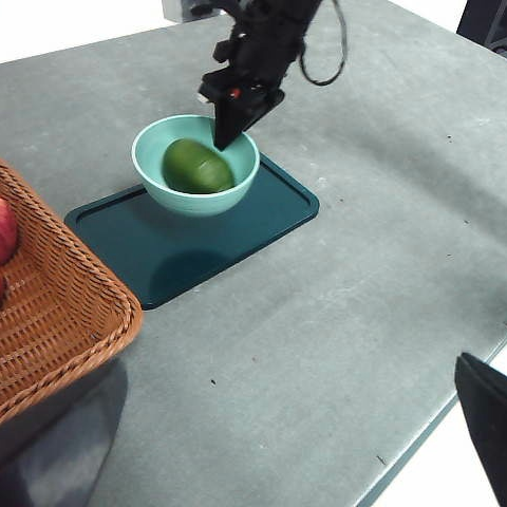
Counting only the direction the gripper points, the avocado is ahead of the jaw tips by 40.2 cm.
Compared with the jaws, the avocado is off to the left.
